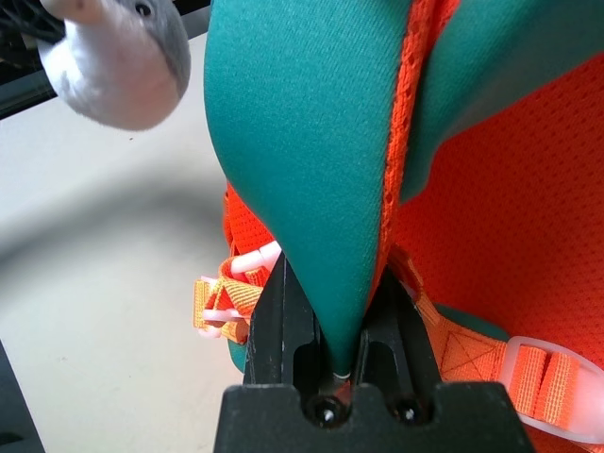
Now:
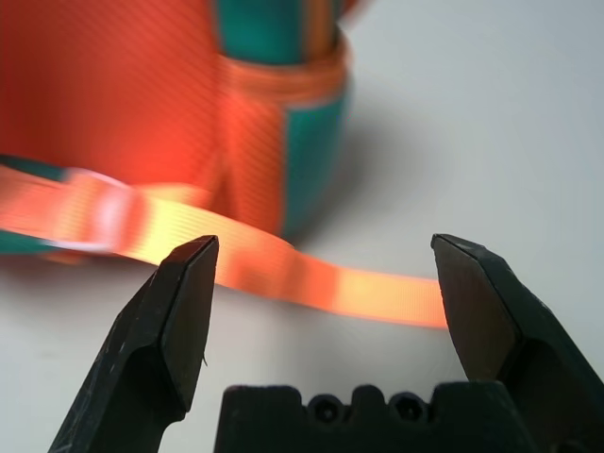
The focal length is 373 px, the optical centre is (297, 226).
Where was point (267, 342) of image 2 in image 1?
out of view
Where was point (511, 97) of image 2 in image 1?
out of view
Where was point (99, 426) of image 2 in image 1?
on the gripper
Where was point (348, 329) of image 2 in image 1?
out of view
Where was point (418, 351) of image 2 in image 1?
out of view
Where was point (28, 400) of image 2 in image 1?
out of view
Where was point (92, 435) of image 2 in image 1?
on the gripper
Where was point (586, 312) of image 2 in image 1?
out of view
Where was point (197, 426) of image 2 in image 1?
out of view
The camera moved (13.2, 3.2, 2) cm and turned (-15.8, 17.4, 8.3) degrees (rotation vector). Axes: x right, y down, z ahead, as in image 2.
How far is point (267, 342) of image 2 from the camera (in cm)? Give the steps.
Match in image 1: out of view, so can't triangulate
Depth ~ 20.0 cm
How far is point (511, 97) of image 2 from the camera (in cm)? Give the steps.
Match in image 1: out of view, so can't triangulate
Depth ~ 29.1 cm
